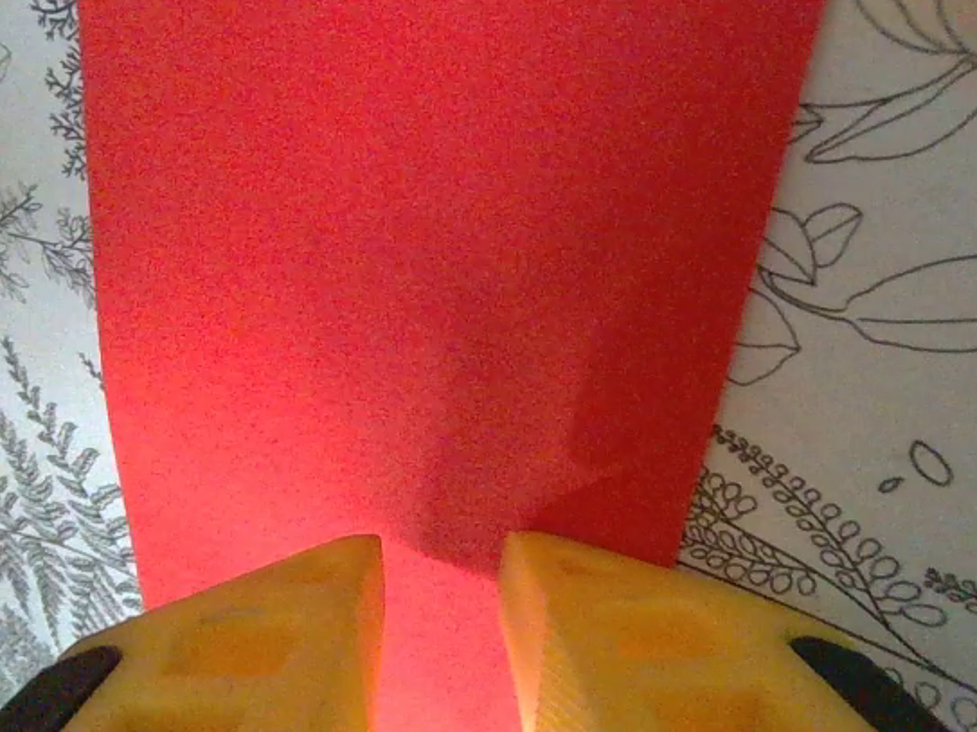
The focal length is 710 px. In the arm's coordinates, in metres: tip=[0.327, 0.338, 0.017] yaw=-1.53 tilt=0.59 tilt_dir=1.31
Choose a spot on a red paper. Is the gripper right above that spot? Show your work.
Red paper: at (436, 130)
Spot straight below the gripper: (462, 558)
Error right in the picture ≈ -0.001 m
Error up in the picture ≈ 0.057 m
Picture right, in the arm's axes = (cos(yaw), sin(yaw)) = (cos(-1.53), sin(-1.53)) = (0.041, -0.999)
Picture up, in the arm's axes = (-sin(yaw), cos(yaw)) = (0.999, 0.041)
Move = error right × picture right + error up × picture up = -0.001 × (0.041, -0.999) + 0.057 × (0.999, 0.041) = (0.057, 0.003) m
Target = tip + move = (0.327, 0.338) + (0.057, 0.003) = (0.384, 0.341) m
Distance to move = √(0.057² + 0.003²) = 0.057 m
Lined up (within 0.02 m)? 0.057 ≥ 0.02, so no
